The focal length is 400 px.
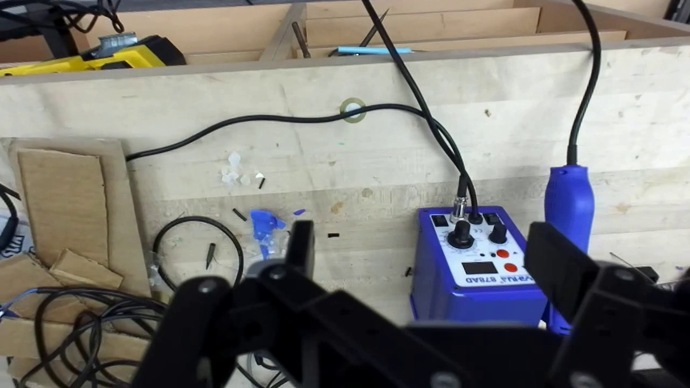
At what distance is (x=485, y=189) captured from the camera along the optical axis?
0.46m

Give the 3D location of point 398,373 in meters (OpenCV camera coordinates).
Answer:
(0.009, 0.032, 0.071)

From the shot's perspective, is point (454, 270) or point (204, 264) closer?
point (454, 270)

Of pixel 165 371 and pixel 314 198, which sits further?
pixel 314 198

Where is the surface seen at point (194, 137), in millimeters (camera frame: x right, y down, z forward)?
(-152, -57, 395)

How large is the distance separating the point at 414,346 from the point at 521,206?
1.455 feet

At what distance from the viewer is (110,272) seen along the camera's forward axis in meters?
0.46

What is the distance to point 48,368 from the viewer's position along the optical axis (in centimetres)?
48.7

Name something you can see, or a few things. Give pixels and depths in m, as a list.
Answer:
- blue soldering station (431, 298): 0.425 m
- thick blue hot-air handpiece (568, 207): 0.373 m

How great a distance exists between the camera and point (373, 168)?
1.436 ft

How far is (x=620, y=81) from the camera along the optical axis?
1.310 ft

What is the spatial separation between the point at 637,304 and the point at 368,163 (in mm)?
346

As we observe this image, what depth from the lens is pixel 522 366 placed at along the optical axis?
0.08 meters

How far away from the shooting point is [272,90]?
15.20 inches

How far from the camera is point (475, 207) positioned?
43.9 cm

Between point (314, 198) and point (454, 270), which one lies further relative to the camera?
point (314, 198)

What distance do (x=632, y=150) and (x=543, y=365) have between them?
46.1 centimetres

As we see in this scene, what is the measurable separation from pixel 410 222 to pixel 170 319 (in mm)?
404
